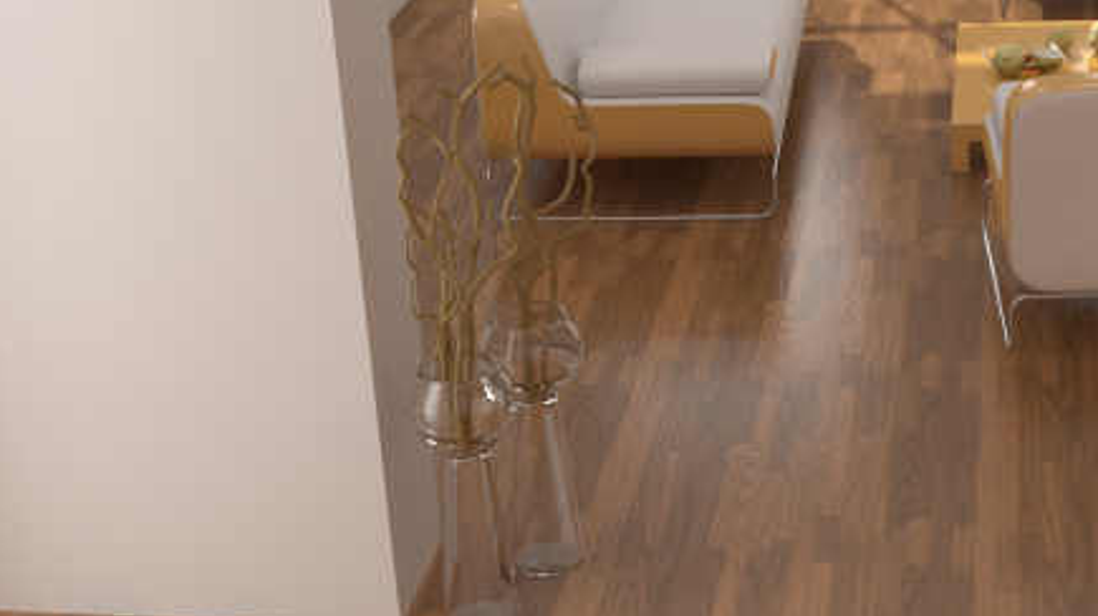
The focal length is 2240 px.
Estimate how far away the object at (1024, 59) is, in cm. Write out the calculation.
Opposite edges: (986, 64), (1065, 53)
Real size ≈ 24.0 cm
Apparent size = √((1065 − 986)² + (64 − 53)²) = 80 px
Depth = focal length × real size / apparent size = 2240 × 24.0 / 80 = 672.0 cm
